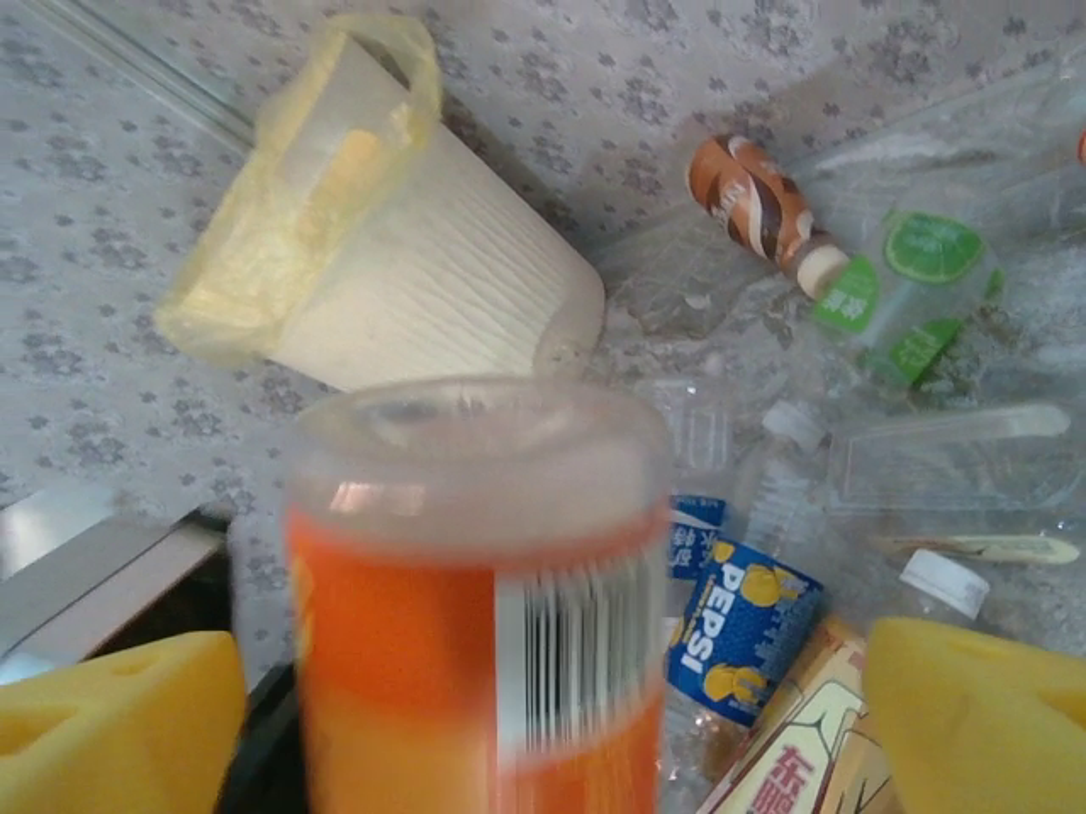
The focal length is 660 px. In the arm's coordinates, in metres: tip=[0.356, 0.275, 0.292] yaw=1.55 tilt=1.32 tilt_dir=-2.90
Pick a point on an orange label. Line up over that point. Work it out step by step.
Orange label: at (469, 687)
Spot straight below the gripper: below the image
Offset right in the image: about -0.005 m
Offset up in the image: about -0.006 m (as if seen from straight overhead; perspective puts the point's pixel above the landing spot)
Image right, in the arm's axes = (cos(yaw), sin(yaw)) = (cos(1.55), sin(1.55)) = (0.021, 1.000)
Image up, in the arm's axes = (-sin(yaw), cos(yaw)) = (-1.000, 0.021)
Move = offset right * image right + offset up * image up = -0.005 * (0.021, 1.000) + (-0.006) * (-1.000, 0.021) = (0.006, -0.005) m
Goal = tip + move = (0.356, 0.275) + (0.006, -0.005) = (0.362, 0.270) m
Distance to move = sqrt(0.006^2 + (-0.005)^2) = 0.008 m
Lined up to begin with (within 0.02 m)? 0.008 < 0.02, so yes
